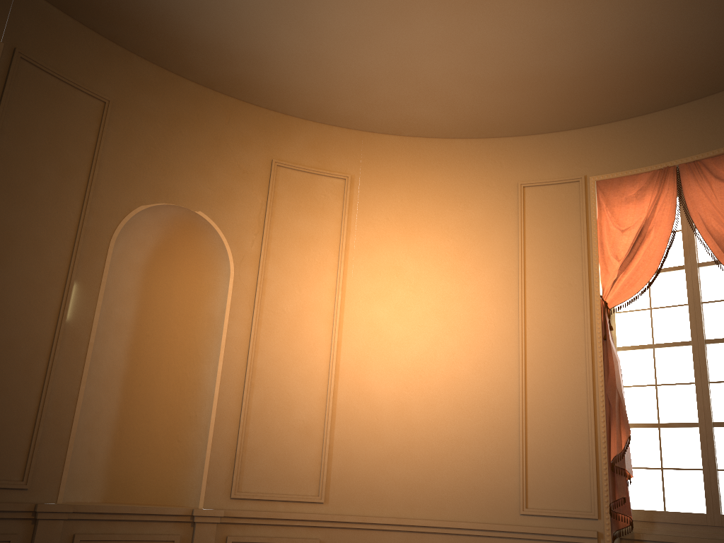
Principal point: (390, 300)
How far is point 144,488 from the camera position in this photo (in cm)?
475

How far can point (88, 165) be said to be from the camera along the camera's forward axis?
452 centimetres

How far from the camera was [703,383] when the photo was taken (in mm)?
4685

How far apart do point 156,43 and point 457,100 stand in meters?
2.43

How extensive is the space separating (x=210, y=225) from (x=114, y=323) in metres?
1.06

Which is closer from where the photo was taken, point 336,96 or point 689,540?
point 689,540

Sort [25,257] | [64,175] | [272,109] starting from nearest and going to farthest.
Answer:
[25,257], [64,175], [272,109]

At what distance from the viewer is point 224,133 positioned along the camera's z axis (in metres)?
5.31

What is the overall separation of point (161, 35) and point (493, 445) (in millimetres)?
4056

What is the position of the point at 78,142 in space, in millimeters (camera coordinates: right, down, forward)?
(-2238, -1133, 4496)

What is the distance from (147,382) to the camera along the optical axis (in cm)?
495

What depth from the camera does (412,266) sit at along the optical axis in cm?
548

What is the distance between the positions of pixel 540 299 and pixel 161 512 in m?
3.33

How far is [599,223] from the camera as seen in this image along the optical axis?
17.3 ft

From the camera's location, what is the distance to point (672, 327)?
494cm

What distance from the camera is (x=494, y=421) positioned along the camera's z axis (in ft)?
16.5

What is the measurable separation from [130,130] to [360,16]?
195 centimetres

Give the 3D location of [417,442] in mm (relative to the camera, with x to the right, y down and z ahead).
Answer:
(214, 1147, 5047)

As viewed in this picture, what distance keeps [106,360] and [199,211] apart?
1350 mm

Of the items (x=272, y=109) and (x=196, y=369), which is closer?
(x=196, y=369)

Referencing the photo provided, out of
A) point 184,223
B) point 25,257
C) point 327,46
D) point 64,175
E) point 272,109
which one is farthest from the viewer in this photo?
point 272,109

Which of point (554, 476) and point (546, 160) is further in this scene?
point (546, 160)

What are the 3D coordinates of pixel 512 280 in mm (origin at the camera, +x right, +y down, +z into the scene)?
(1043, -172, 5362)
